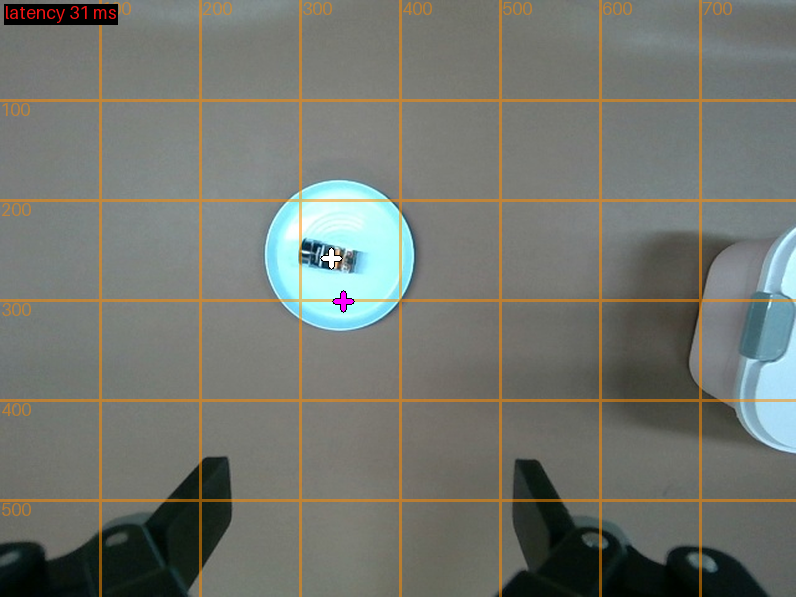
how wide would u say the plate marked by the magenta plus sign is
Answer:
18.7 cm.
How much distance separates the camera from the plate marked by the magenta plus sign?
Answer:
61.8 cm.
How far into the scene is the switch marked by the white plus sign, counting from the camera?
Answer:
59.2 cm.
